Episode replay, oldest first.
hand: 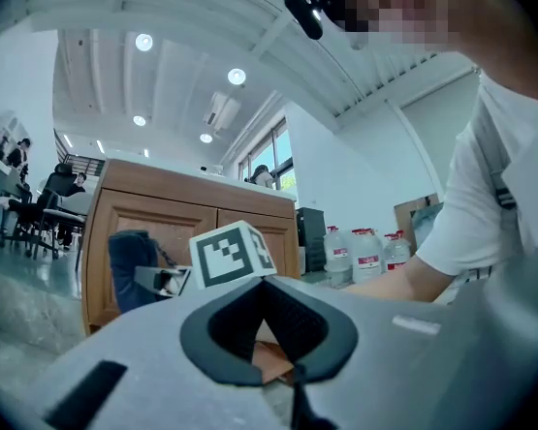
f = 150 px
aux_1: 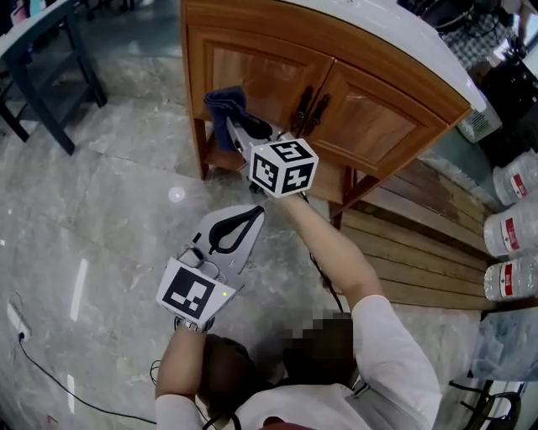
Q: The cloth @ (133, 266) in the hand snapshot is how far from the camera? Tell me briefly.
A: Looks like 0.15 meters.
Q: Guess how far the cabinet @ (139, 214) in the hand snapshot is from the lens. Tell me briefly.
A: Around 0.24 meters.
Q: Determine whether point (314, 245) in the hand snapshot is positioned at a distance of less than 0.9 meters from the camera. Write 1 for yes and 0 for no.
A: 0
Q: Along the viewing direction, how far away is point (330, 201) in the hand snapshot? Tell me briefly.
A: Close to 2.62 meters.
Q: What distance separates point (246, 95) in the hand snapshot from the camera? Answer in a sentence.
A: I'd estimate 4.30 meters.
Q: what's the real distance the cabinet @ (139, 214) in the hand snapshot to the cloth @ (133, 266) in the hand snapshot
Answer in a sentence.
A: I get 0.14 meters.
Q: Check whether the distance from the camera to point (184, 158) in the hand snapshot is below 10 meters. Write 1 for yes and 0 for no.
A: 1
